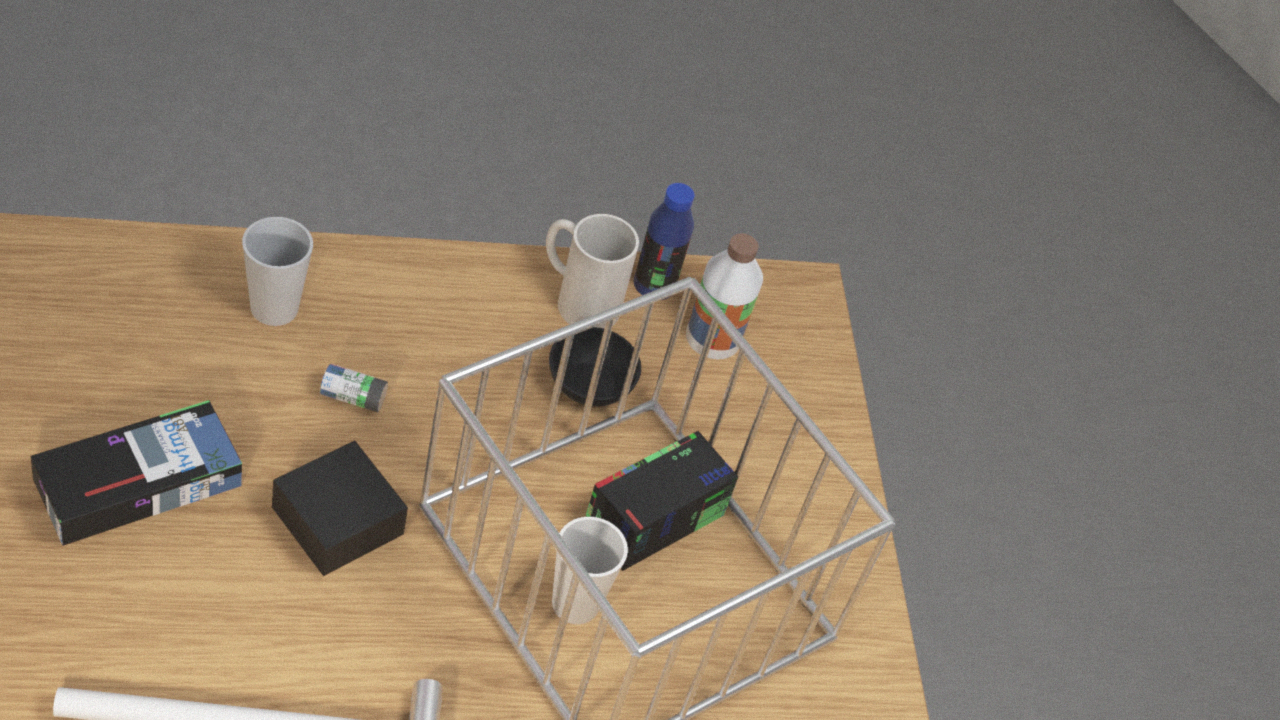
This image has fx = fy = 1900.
<question>The box seen at (136, 472) is how far from the camera?
[a] 0.88 meters [b] 1.78 meters</question>
<answer>[b] 1.78 meters</answer>
<question>What distance is the mug seen at (593, 265) from the camera at?
[a] 3.01 meters [b] 1.96 meters</question>
<answer>[b] 1.96 meters</answer>
<question>How far from the camera would you say the cup seen at (276, 268) is?
[a] 1.89 meters [b] 2.96 meters [c] 1.20 meters</question>
<answer>[a] 1.89 meters</answer>
<question>Of the two, point (611, 419) and point (349, 20), which is closest to the camera?
[a] point (349, 20) [b] point (611, 419)</question>
<answer>[b] point (611, 419)</answer>
<question>Can you tell how far point (392, 245) is from the camera?
[a] 3.44 meters [b] 2.07 meters</question>
<answer>[b] 2.07 meters</answer>
<question>Point (611, 419) from the box seen at (136, 472), distance?
[a] 1.33 meters [b] 0.48 meters [c] 0.80 meters [d] 0.29 meters</question>
<answer>[b] 0.48 meters</answer>
<question>I'd like the distance from the camera to point (624, 417).
[a] 1.96 meters [b] 1.32 meters [c] 0.88 meters [d] 2.93 meters</question>
<answer>[a] 1.96 meters</answer>
<question>what is distance of the battery seen at (354, 387) to the camera
[a] 1.90 meters [b] 0.54 meters [c] 1.01 meters</question>
<answer>[a] 1.90 meters</answer>
